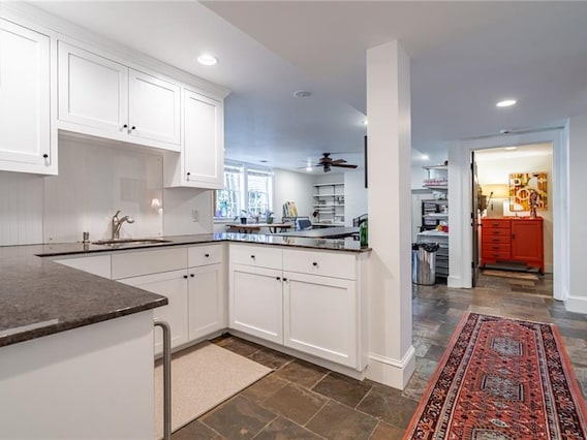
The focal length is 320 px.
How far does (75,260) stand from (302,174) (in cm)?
841

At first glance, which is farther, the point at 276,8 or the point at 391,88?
the point at 391,88

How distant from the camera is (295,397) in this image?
192 cm

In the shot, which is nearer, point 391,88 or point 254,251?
point 391,88

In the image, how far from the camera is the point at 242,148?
6.14 m

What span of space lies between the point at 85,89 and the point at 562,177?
17.5 feet

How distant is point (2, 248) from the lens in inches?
76.0

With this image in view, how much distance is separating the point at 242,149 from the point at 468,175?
13.0ft

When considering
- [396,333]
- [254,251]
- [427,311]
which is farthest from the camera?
[427,311]

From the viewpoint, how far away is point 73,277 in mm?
1066

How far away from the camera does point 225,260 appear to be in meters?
2.82

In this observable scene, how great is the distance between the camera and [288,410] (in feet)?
5.87

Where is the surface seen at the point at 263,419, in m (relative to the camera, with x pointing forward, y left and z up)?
(1.70, 0.17, -1.08)

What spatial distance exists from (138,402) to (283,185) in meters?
8.56

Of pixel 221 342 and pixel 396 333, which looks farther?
pixel 221 342

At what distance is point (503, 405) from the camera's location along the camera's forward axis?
1870mm

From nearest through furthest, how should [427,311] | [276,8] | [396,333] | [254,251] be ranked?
[276,8] < [396,333] < [254,251] < [427,311]

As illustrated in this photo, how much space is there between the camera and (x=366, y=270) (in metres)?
2.13

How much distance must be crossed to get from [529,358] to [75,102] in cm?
378

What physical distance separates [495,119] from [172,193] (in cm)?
381

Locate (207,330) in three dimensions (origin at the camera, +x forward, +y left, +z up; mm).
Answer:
(2624, 729, -925)

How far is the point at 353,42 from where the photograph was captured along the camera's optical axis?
6.75 ft

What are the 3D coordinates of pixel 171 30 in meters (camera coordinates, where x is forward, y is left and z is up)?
(2.09, 0.83, 1.27)
